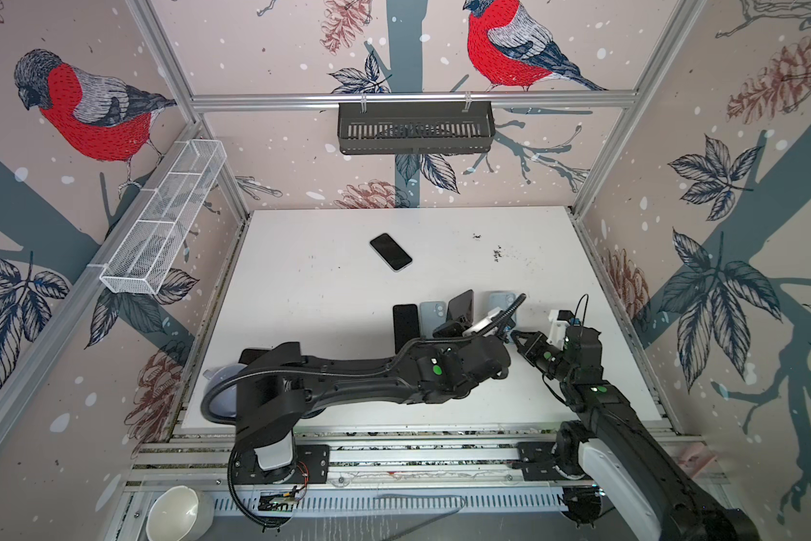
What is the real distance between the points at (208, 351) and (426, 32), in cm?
98.9
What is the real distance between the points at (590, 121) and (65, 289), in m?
1.300
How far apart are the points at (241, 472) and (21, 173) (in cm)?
66.8
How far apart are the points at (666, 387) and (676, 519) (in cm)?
59.4
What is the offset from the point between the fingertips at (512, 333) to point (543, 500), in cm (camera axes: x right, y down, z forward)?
0.3, 28.9, -17.1
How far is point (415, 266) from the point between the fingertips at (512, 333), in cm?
34.9
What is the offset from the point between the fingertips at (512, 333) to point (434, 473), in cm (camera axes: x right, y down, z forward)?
-21.0, 25.6, -13.8
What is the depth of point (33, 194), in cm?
56.9
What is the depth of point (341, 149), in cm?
94.5
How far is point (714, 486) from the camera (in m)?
0.721
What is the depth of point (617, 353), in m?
0.924
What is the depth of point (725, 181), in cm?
70.2
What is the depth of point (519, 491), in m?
0.712
